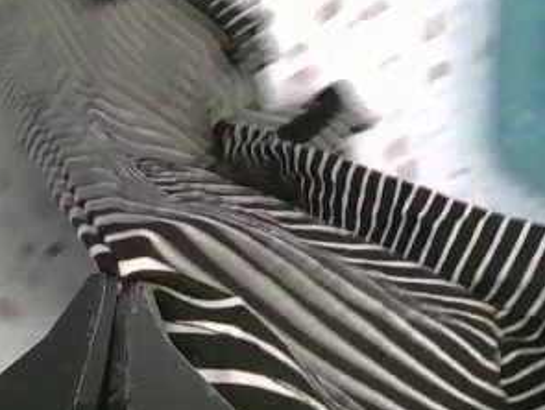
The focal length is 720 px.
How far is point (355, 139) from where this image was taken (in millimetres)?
615

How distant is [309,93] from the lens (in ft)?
1.921

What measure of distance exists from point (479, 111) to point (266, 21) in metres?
0.267

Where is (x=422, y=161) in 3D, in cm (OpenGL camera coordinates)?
(13.0, 3.9, -66.6)

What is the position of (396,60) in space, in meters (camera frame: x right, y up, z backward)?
(0.108, 0.129, -0.659)

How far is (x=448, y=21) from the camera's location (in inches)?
28.11

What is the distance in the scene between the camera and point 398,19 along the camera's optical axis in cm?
66.7

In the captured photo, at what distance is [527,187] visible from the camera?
767 millimetres

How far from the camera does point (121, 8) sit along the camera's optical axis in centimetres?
45.4

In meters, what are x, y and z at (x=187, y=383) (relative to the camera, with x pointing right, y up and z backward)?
(-0.011, -0.022, -0.091)

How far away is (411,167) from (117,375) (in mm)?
582

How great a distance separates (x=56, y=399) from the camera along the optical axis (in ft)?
0.273

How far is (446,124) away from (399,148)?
0.233ft

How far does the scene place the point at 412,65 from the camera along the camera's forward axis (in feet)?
2.209

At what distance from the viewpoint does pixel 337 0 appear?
61.8cm
